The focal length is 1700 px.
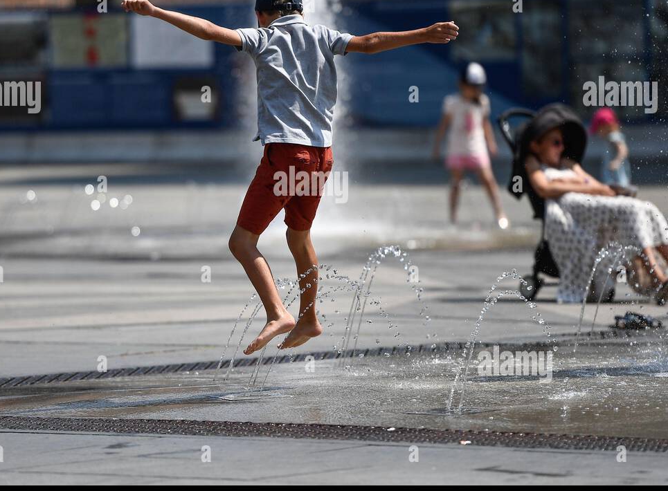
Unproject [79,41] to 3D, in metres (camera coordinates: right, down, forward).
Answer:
(-4.42, -3.54, 29.39)

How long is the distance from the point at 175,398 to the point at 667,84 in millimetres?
17289

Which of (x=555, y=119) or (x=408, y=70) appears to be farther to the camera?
(x=408, y=70)

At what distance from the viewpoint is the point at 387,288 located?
11.5 metres

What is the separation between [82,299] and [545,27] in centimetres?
1553

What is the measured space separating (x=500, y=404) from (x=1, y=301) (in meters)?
5.12

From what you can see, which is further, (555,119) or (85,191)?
(85,191)

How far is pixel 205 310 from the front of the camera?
33.7 feet

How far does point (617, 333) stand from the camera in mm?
8866

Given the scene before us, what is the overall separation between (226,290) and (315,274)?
152 inches

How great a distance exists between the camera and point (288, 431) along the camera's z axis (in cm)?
613

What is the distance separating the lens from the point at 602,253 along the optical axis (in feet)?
32.1

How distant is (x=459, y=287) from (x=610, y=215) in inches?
71.7

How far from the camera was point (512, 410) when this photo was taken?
21.5ft

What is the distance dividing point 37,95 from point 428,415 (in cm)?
2403

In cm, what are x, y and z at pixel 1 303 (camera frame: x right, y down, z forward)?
(-212, 37, 1080)

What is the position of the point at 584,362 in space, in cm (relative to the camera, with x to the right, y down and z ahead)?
(116, 54, 790)

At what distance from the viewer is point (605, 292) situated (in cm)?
1011

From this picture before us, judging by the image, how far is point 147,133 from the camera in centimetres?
2945

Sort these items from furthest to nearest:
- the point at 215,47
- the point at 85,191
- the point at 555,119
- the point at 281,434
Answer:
the point at 215,47, the point at 85,191, the point at 555,119, the point at 281,434

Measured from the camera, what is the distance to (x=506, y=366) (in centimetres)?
780

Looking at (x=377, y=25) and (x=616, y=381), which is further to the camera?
(x=377, y=25)

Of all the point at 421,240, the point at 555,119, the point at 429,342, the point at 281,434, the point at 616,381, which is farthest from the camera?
the point at 421,240
